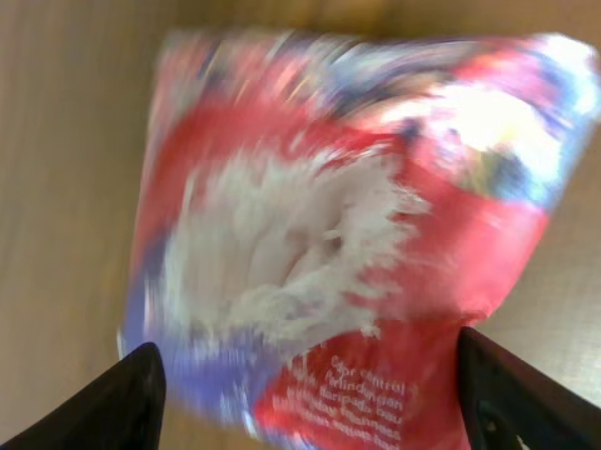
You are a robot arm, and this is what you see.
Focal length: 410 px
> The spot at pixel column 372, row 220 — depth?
10cm
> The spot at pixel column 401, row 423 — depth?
10cm
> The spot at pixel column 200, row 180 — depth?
12cm
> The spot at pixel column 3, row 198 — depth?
24cm
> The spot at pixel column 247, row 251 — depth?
11cm
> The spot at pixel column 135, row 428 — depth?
8cm
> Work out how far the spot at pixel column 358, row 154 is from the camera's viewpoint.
10cm
